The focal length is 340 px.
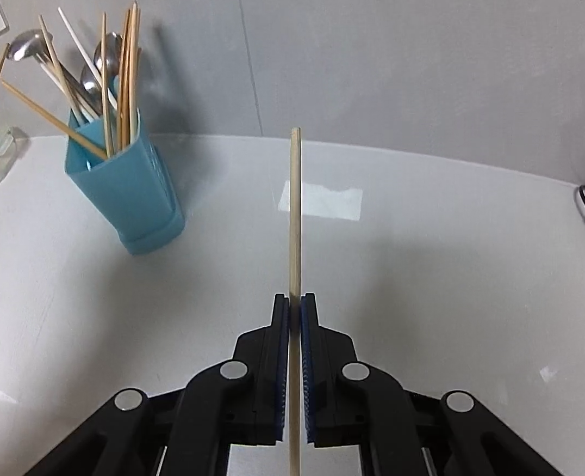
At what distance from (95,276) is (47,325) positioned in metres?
0.09

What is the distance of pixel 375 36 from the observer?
281 mm

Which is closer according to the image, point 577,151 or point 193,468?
point 193,468

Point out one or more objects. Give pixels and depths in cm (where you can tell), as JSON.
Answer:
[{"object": "blue slotted utensil holder", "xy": [125, 190], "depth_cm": 27.8}, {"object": "plain pale chopstick", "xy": [296, 223]}]

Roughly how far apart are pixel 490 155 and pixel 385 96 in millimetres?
163

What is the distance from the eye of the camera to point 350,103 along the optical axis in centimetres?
35.8

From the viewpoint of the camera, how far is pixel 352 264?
1.081 feet

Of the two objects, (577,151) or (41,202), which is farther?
(41,202)

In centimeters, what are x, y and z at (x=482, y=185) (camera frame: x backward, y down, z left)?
(-36.9, -6.3, -23.9)

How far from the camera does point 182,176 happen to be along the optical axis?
41.0 cm

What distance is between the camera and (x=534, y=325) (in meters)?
0.27

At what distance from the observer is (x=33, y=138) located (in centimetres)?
51.5

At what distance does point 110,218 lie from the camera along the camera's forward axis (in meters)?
0.30

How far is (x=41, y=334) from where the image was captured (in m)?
0.30

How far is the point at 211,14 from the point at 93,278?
32.2 centimetres

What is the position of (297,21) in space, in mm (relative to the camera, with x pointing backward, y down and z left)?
(-283, -214, -4)

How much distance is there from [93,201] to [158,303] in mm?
121

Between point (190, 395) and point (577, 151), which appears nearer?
point (190, 395)
